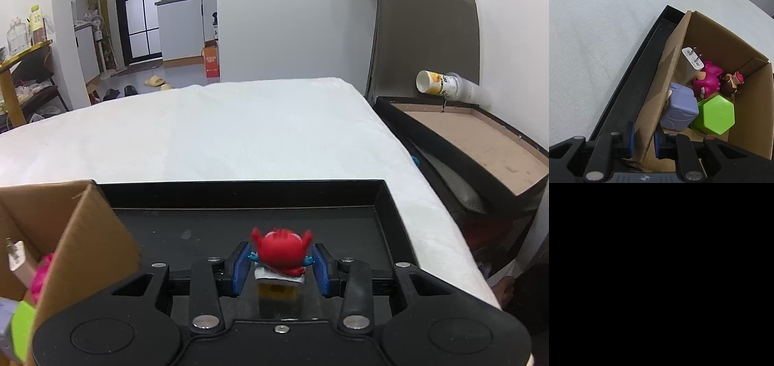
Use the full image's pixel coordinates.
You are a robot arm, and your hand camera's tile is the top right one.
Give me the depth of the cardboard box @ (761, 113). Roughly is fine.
About 8 inches.
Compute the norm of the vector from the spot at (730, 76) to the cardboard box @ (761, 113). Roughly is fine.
approx 3 inches
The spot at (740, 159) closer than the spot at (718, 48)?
yep
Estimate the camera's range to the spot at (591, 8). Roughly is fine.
Somewhere near 10 inches.
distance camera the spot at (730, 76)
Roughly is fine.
The spot at (730, 76) sits about 10 inches away.
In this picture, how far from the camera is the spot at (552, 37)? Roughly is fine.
It's roughly 9 inches from the lens.
